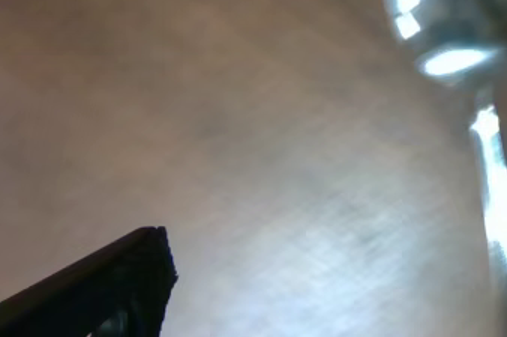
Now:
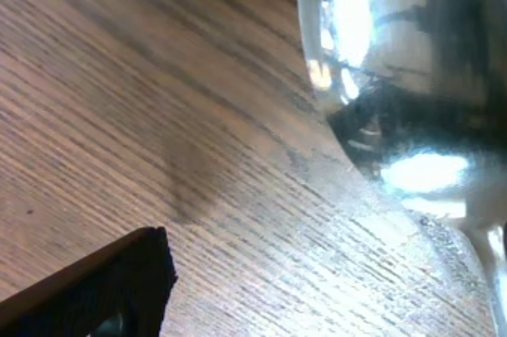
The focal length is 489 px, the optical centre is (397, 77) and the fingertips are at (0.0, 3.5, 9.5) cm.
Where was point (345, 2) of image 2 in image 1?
out of view
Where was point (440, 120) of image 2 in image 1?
[455, 36]
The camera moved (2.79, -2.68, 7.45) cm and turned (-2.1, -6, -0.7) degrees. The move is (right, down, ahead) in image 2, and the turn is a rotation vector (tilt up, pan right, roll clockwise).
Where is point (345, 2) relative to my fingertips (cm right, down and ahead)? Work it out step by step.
Same point in image 1: out of view, so can't triangulate
Depth ≈ 7.8 cm
Right of the camera = (x − centre x) × depth ÷ focal length = (345 − 397) × 7.8 ÷ 489 = -0.8 cm
Down from the camera = (y − centre y) × depth ÷ focal length = (2 − 77) × 7.8 ÷ 489 = -1.2 cm
From the fingertips = (right, down, depth) − fingertips = (-0.8, -1.2, 7.8) − (0.0, 3.5, 9.5) = (-0.8, -4.7, -1.7) cm
Between the fingers? no
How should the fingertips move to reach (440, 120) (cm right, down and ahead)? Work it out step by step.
Same point in image 1: (455, 36)
Lens distortion: small
Without the rotation = (455, 36) rotated by (2.1, 6, 0.7) degrees = (509, 18)
Shift in y = 18 − 120 = -102 px
Pixels from centre = 18 − 77 = -59 px
Depth = (focal length × move down − pixels from centre × move ahead) ÷ shift = (489 × (-2.68) − (-59) × 7.45) ÷ (-102) = (-1310.52 − (-439.55)) ÷ (-102) = -870.97 ÷ (-102) = 8.5 cm
Right of the camera = (x − centre x) × depth ÷ focal length = (440 − 397) × 8.5 ÷ 489 = 0.7 cm
Down from the camera = (y − centre y) × depth ÷ focal length = (120 − 77) × 8.5 ÷ 489 = 0.7 cm
From the fingertips = (right, down, depth) − fingertips = (0.7, 0.7, 8.5) − (0.0, 3.5, 9.5) = (0.7, -2.8, -1.0) cm
Between the fingers? no
